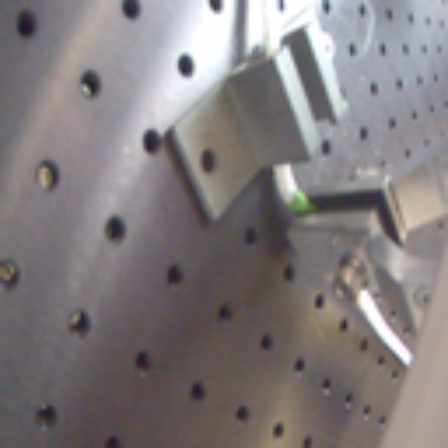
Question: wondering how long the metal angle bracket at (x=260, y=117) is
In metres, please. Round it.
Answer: 0.04 m

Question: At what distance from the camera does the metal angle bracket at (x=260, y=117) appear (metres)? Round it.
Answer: 0.13 m

